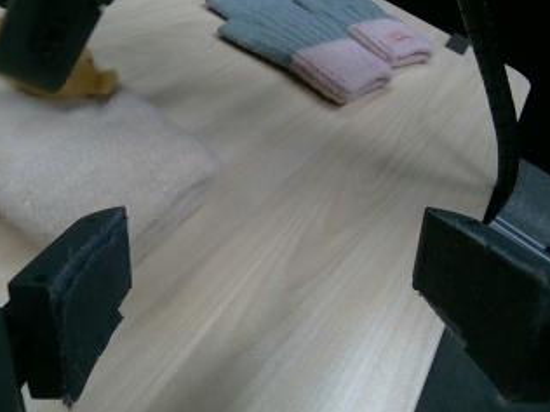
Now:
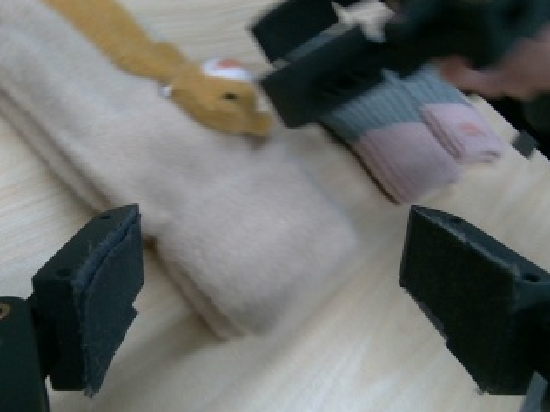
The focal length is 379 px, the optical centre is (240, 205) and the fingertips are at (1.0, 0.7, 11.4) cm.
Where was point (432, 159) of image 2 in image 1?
[363, 62]
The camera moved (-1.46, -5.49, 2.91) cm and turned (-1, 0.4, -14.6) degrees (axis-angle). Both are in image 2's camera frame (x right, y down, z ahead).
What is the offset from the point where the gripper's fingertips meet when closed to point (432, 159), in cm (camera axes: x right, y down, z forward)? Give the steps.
In image 1: (363, 62)
Lens distortion: small
Without the rotation = (363, 62) rotated by (1, -0.4, 14.6) degrees = (394, 90)
Disparity in y = 90 − 159 = -69 px
Pixels from centre = 90 − 205 = -115 px
Depth = (focal length × move down − pixels from centre × move ahead) ÷ disparity = (379 × (-5.49) − (-115) × 2.91) ÷ (-69) = (-2080.71 − (-334.65)) ÷ (-69) = -1746.06 ÷ (-69) = 25.3 cm
Right of the camera = (x − centre x) × depth ÷ focal length = (432 − 240) × 25.3 ÷ 379 = 12.8 cm
Down from the camera = (y − centre y) × depth ÷ focal length = (159 − 205) × 25.3 ÷ 379 = -3.1 cm
Offset = (right, down, depth) − fingertips = (12.8, -3.1, 25.3) − (1.0, 0.7, 11.4) = (11.8, -3.8, 13.9) cm
Between the fingers? no
